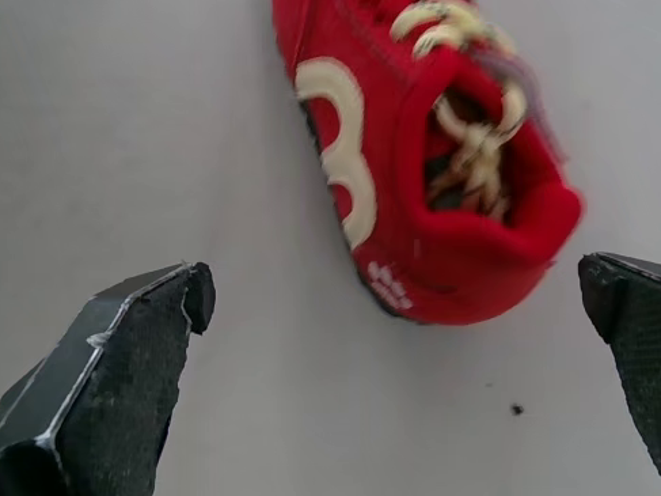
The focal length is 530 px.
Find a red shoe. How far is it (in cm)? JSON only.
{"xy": [417, 94], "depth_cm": 13.4}
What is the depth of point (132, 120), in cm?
18.2
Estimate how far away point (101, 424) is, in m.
0.065
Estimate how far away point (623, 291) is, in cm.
9.0
